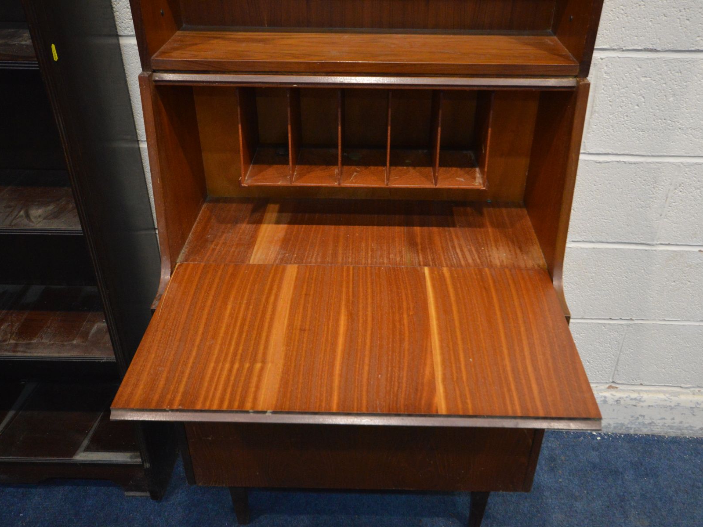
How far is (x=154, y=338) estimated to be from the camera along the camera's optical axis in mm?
1102

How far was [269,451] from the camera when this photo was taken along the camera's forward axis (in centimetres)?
130

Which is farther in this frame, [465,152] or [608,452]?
[608,452]

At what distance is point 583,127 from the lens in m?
1.14

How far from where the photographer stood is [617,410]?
6.49 feet

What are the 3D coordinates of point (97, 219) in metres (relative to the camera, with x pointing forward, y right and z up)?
(1.36, -0.57, 0.10)

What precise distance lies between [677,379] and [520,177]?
3.38ft

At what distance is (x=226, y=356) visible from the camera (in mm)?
1068

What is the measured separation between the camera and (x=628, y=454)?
192 cm

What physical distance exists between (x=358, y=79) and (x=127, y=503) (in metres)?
1.41

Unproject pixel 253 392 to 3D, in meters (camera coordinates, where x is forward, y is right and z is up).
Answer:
(1.01, -0.16, -0.22)

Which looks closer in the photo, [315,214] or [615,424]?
[315,214]

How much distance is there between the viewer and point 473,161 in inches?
52.0

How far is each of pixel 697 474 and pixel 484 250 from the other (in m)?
1.19

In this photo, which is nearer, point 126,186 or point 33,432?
point 126,186

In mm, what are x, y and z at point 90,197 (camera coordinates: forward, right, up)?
(1324, -570, 145)

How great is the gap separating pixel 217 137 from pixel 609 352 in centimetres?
137

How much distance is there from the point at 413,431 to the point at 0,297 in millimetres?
1330

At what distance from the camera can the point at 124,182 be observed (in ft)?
4.85

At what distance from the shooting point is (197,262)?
49.7 inches

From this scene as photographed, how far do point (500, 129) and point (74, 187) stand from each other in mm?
939
